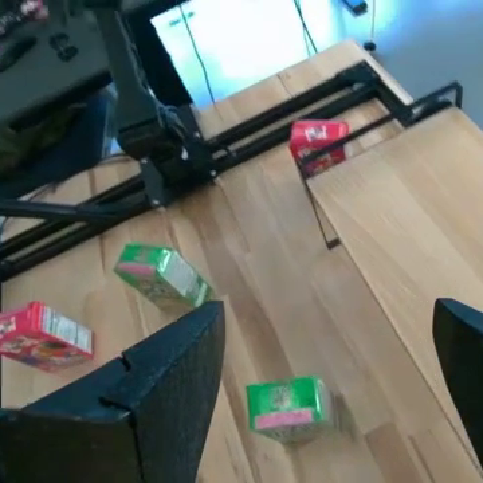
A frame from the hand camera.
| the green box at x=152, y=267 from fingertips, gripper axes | 7 inches left, then 6 inches down, then 15 inches forward |
